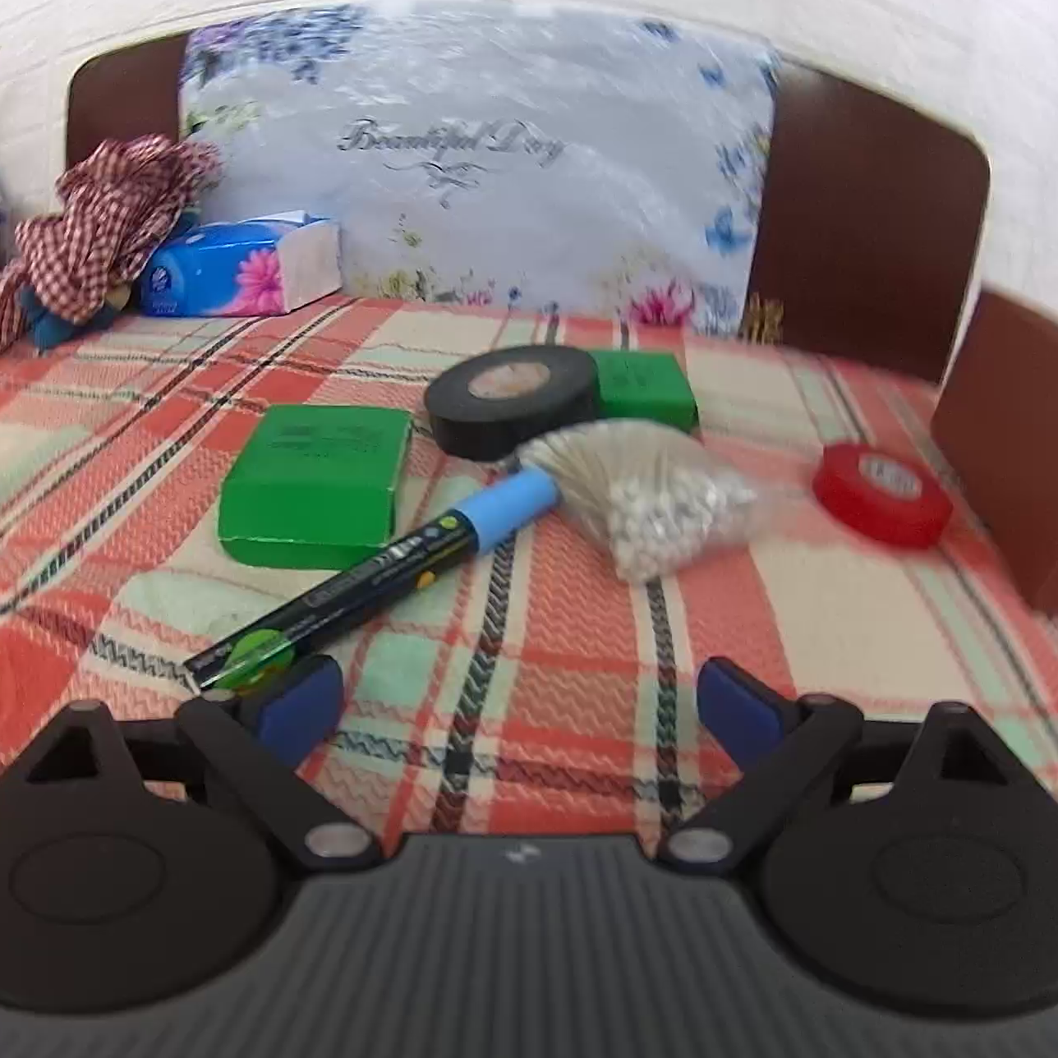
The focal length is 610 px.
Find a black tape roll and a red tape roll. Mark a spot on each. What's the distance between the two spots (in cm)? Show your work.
Black tape roll: at (490, 403), depth ≈ 24.5 cm
Red tape roll: at (883, 496), depth ≈ 23.7 cm
Gap across the image ≈ 17.7 cm
Depth gap = 24.5 − 23.7 = 0.8 cm
Distance = √(gap across the image² + depth gap²) = √(17.7² + 0.8²) = 17.7 cm
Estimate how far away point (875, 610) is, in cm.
19.5
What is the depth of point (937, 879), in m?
0.045
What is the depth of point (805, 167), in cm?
36.9
